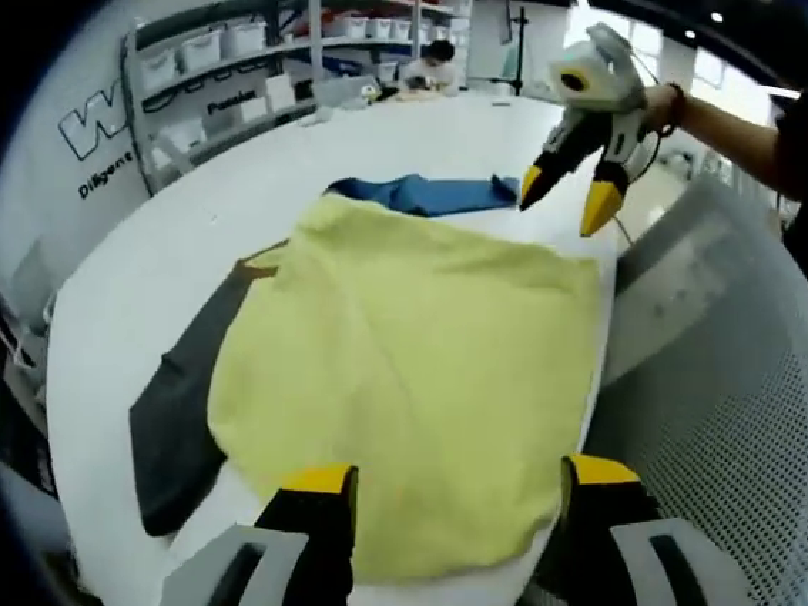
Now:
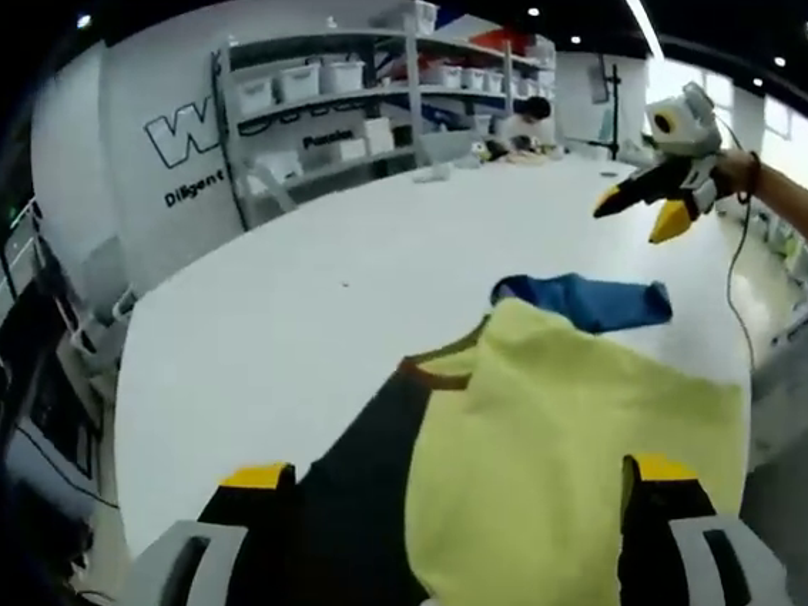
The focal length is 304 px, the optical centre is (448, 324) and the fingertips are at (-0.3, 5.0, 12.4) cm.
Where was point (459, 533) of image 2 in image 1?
[251, 388]
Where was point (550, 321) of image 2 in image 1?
[360, 206]
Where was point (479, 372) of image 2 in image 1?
[288, 256]
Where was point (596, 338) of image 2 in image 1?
[408, 217]
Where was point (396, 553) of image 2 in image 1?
[202, 415]
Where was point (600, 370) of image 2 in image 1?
[408, 241]
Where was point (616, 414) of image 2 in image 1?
[423, 277]
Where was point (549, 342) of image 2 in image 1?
[353, 223]
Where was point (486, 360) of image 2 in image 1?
[295, 246]
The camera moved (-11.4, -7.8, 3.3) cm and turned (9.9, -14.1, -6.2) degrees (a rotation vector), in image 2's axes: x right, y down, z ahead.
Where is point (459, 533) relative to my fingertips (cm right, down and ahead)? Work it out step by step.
In image 1: (251, 388)
Lens distortion: too large to triangulate
Depth by eye ≈ 18.1 cm
Right of the camera ≈ 0.8 cm
Down from the camera ≈ 15.1 cm
From the fingertips = (right, down, depth) − fingertips = (0.8, 15.1, 18.1) − (-0.3, 5.0, 12.4) = (1.1, 10.1, 5.7) cm
Is that point where the fingertips would close? no
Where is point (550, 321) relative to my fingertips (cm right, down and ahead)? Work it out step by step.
In image 1: (360, 206)
Lens distortion: too large to triangulate
Depth by eye ≈ 30.8 cm
Right of the camera ≈ 10.9 cm
Down from the camera ≈ -0.3 cm
From the fingertips = (right, down, depth) − fingertips = (10.9, -0.3, 30.8) − (-0.3, 5.0, 12.4) = (11.2, -5.3, 18.4) cm
Is that point where the fingertips would close? no
